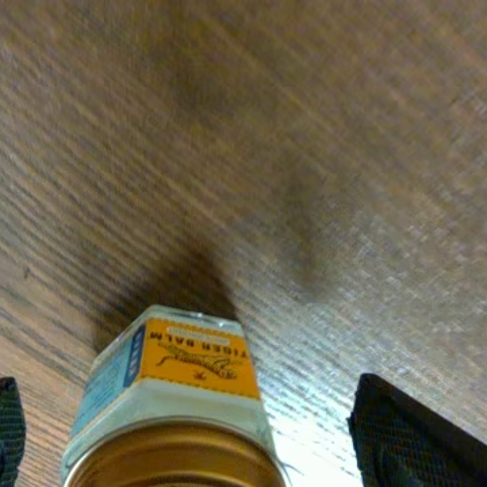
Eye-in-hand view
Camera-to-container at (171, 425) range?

7.0 cm

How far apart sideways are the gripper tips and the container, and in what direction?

left 0.2 cm

